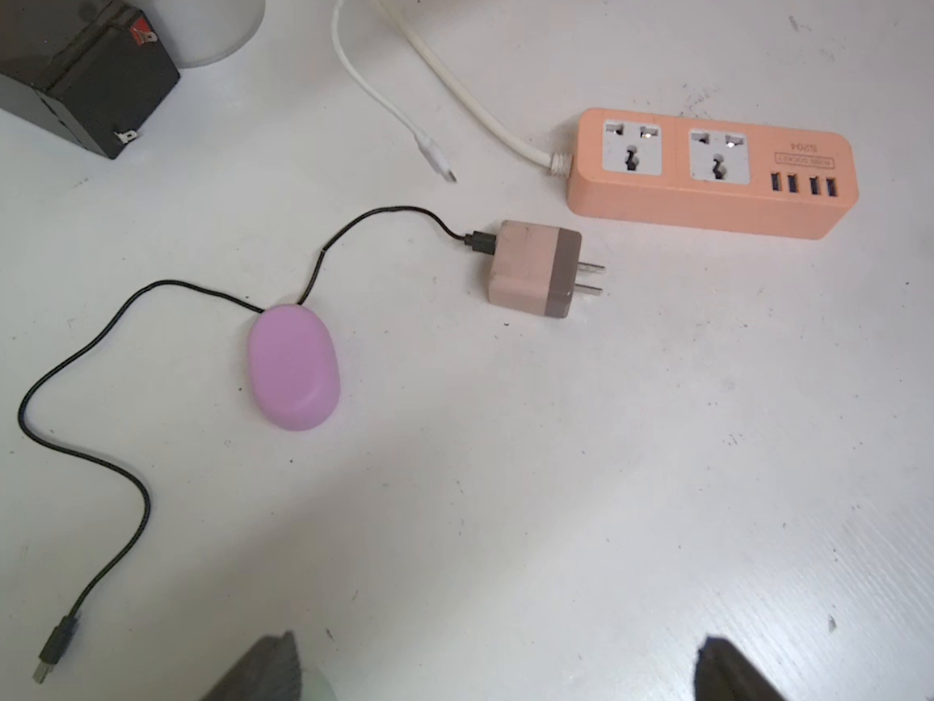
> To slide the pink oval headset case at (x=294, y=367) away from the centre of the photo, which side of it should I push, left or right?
Right.
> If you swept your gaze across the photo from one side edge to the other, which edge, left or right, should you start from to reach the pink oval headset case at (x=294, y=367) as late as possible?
Right.
